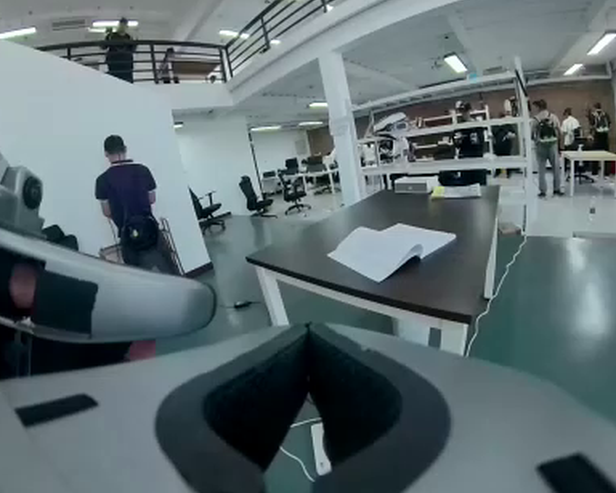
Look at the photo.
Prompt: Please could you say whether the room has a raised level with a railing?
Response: Yes, there is an upper level with a dark railing.

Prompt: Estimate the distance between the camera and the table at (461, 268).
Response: Around 0.59 m.

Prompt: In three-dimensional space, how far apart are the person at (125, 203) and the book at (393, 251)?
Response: Around 1.84 m.

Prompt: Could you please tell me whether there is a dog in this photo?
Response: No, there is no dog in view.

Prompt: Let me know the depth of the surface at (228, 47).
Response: Around 3.85 m.

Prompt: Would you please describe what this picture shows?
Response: A gripper is in the foreground of a large, bright indoor workspace, with open white papers on a dark-topped table, office chairs, shelves and several people in the background.

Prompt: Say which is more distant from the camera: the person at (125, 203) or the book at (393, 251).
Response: The person.

